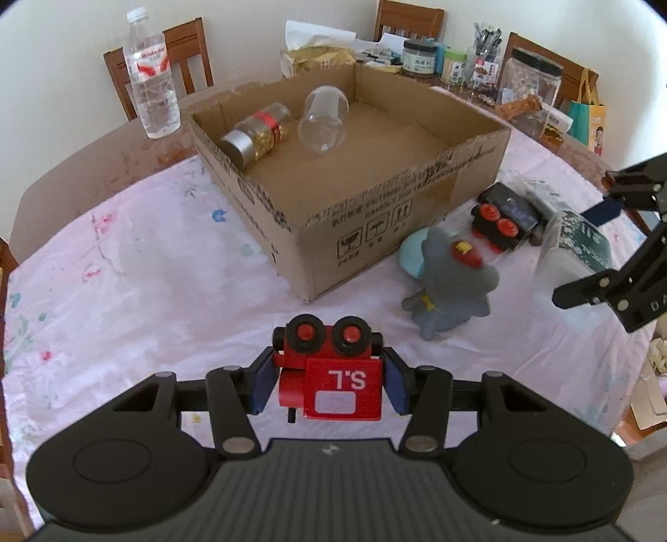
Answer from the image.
| pixel (x=124, y=176) depth (from camera) | 340 millimeters |
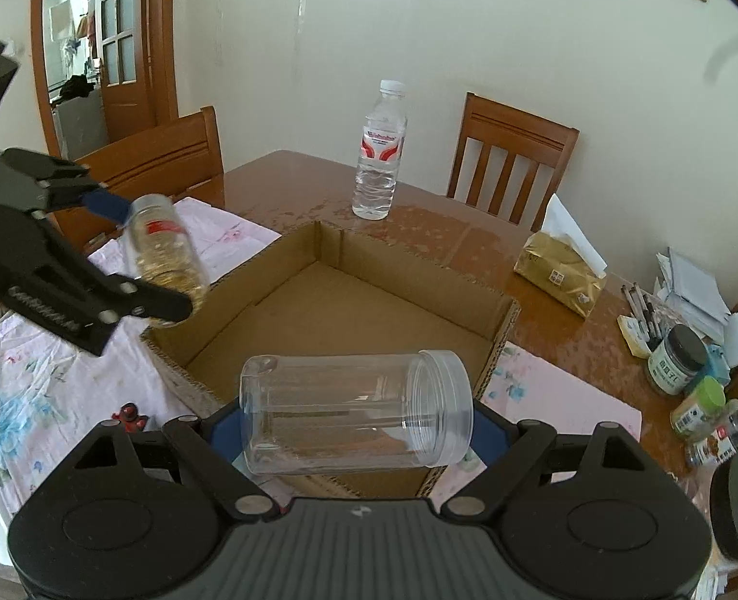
| pixel (x=428, y=329) depth (from camera) | 383 millimeters |
